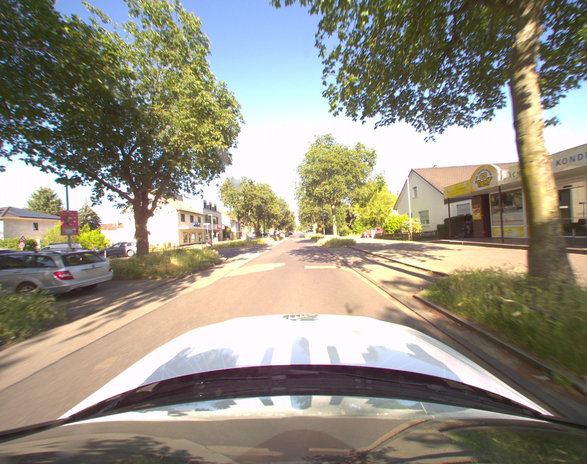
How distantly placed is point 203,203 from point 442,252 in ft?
153

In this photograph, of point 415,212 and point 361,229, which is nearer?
point 415,212

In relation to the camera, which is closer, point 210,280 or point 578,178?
point 210,280

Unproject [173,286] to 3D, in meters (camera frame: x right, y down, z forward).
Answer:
(-4.17, 1.86, 7.39)

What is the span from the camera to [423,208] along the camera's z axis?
69.3 feet

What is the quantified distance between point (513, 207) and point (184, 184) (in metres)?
19.8

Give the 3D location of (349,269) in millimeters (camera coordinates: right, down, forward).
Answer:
(2107, 1544, 8859)

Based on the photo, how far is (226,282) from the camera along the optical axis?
7183 mm

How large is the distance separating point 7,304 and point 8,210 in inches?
1882

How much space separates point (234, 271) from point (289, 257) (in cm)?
448

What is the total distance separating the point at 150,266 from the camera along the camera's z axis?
9.34 metres

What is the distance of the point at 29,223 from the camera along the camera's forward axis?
33.5 m

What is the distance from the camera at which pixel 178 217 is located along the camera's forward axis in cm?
3618

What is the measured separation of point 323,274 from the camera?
776 centimetres

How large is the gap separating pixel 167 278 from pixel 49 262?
11.2 feet

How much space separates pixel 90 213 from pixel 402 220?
83.3m

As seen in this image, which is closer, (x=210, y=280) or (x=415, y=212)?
(x=210, y=280)

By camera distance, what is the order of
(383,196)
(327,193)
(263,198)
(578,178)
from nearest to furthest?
(578,178) < (327,193) < (263,198) < (383,196)

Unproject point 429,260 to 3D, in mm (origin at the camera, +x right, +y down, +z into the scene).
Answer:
(5121, 1152, 8515)

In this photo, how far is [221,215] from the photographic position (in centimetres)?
5968

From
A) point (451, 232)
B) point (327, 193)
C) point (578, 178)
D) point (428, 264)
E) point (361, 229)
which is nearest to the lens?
point (428, 264)

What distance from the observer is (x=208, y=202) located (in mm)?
50963

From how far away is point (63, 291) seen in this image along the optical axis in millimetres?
6121
